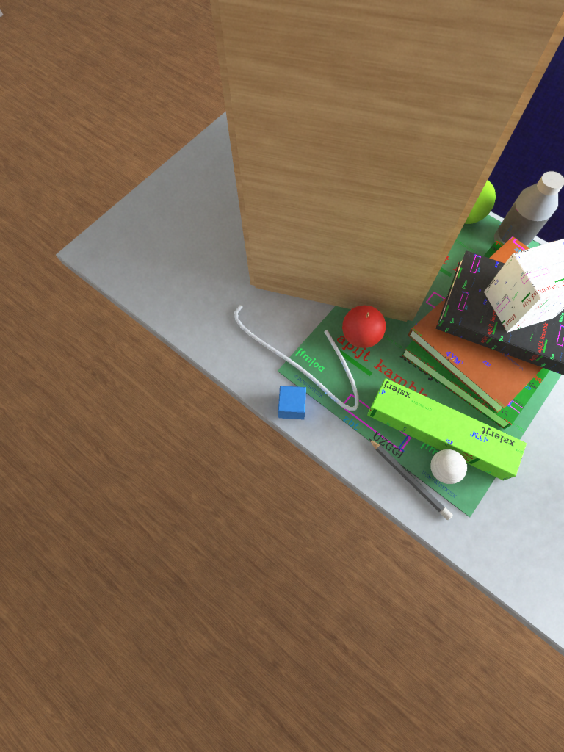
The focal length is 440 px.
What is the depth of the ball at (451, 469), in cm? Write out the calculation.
True size ≈ 4.1 cm
Endpoints: (436, 454), (461, 479)
Apparent size = √((461 - 436)² + (479 - 454)²) = 35 px
Distance = focal length · true size / apparent size = 440 · 4.1 / 35 = 51.5 cm
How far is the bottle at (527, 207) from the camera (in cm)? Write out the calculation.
True size ≈ 5.2 cm
Endpoints: (516, 200), (547, 220)
Apparent size = √((547 - 516)² + (220 - 200)²) = 37 px
Distance = focal length · true size / apparent size = 440 · 5.2 / 37 = 61.8 cm
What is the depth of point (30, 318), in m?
1.762
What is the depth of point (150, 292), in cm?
68.9
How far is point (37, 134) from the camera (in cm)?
214.0
